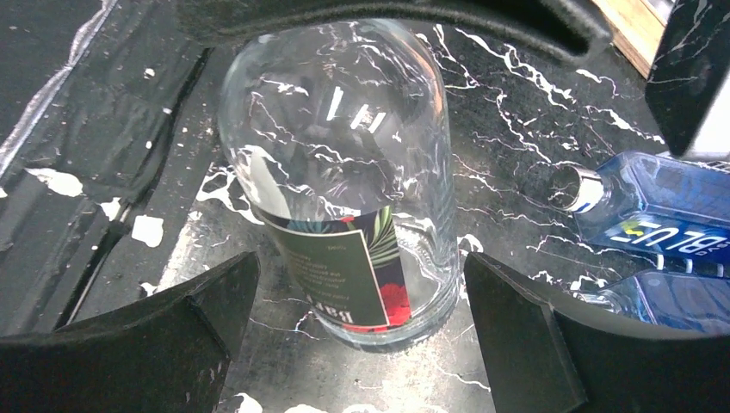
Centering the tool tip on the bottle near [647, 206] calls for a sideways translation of 20.1 centimeters to the right.
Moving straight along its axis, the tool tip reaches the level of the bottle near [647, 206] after 8.5 centimeters.
